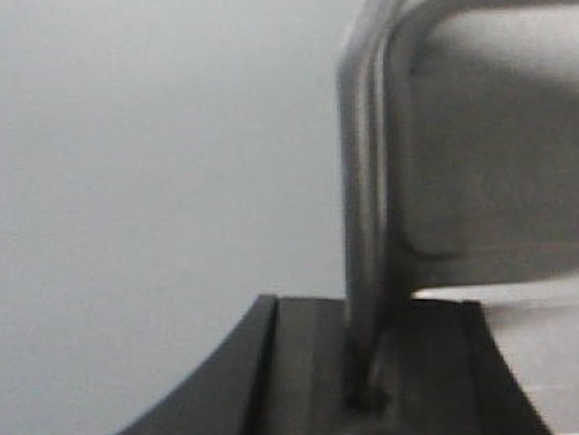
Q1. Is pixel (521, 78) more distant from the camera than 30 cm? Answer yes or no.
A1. No

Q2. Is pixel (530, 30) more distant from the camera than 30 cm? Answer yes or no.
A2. No

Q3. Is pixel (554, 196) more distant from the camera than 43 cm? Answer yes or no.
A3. No

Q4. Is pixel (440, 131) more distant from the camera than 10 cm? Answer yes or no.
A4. Yes

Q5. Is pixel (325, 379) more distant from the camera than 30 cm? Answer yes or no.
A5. No

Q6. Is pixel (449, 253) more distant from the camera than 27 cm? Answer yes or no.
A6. No

